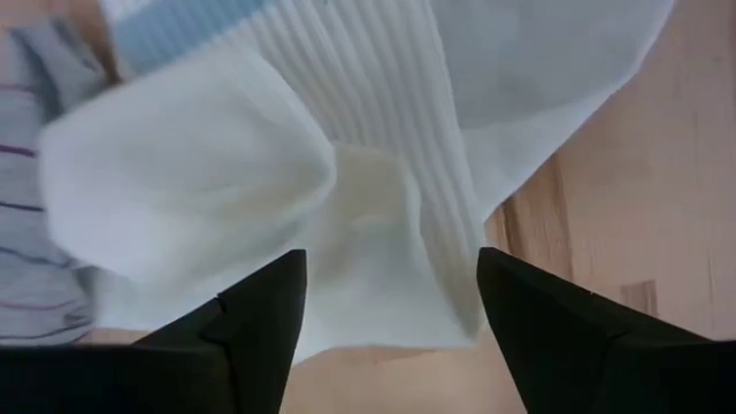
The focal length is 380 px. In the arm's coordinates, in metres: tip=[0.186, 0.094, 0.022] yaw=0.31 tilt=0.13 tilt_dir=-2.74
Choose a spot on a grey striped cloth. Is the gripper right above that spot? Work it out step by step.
Grey striped cloth: at (35, 253)
Spot straight below the gripper: (406, 228)
Offset right in the picture ~ -0.153 m
Offset up in the picture ~ -0.017 m
Picture right, in the arm's axes = (cos(yaw), sin(yaw)) = (cos(0.31), sin(0.31)) = (0.952, 0.305)
Picture up, in the arm's axes = (-sin(yaw), cos(yaw)) = (-0.305, 0.952)
Move = offset right * picture right + offset up * picture up = -0.153 * (0.952, 0.305) + (-0.017) * (-0.305, 0.952) = (-0.140, -0.063) m
New position = tip + move = (0.186, 0.094) + (-0.140, -0.063) = (0.046, 0.031) m
Length of the move = sqrt((-0.140)**2 + (-0.063)**2) = 0.154 m
Lined up (within 0.02 m)? 0.154 >= 0.02, so no
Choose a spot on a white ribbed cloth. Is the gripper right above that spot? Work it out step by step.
White ribbed cloth: at (380, 151)
Spot straight below the gripper: (406, 228)
Offset right in the picture ~ -0.010 m
Offset up in the picture ~ 0.026 m
Picture right, in the arm's axes = (cos(yaw), sin(yaw)) = (cos(0.31), sin(0.31)) = (0.952, 0.305)
Picture up, in the arm's axes = (-sin(yaw), cos(yaw)) = (-0.305, 0.952)
Move = offset right * picture right + offset up * picture up = -0.010 * (0.952, 0.305) + 0.026 * (-0.305, 0.952) = (-0.017, 0.022) m
New position = tip + move = (0.186, 0.094) + (-0.017, 0.022) = (0.169, 0.116) m
Length of the move = sqrt((-0.017)**2 + 0.022**2) = 0.028 m
Lined up (within 0.02 m)? 0.028 >= 0.02, so no
